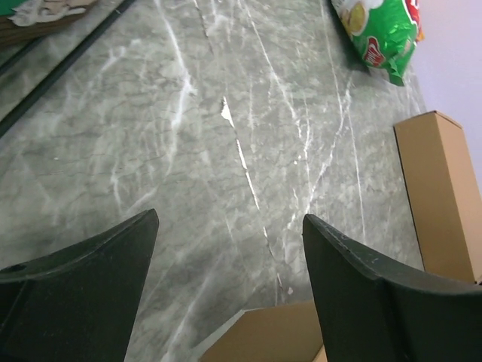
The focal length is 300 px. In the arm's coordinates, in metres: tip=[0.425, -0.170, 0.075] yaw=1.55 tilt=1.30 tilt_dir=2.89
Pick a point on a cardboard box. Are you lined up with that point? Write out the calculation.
Cardboard box: pixel (444, 195)
Going straight down, the gripper lands at: (171, 233)
Gap right in the picture ≈ 0.412 m
Gap up in the picture ≈ 0.097 m
Picture right, in the arm's axes = (cos(yaw), sin(yaw)) = (cos(1.55), sin(1.55)) = (0.021, 1.000)
Picture up, in the arm's axes = (-sin(yaw), cos(yaw)) = (-1.000, 0.021)
Move = gap right × picture right + gap up × picture up = 0.412 × (0.021, 1.000) + 0.097 × (-1.000, 0.021) = (-0.088, 0.414) m
Goal = tip + move = (0.425, -0.170) + (-0.088, 0.414) = (0.337, 0.244) m
Length of the move = √((-0.088)² + 0.414²) = 0.423 m
Lined up (within 0.02 m)? 0.423 ≥ 0.02, so no
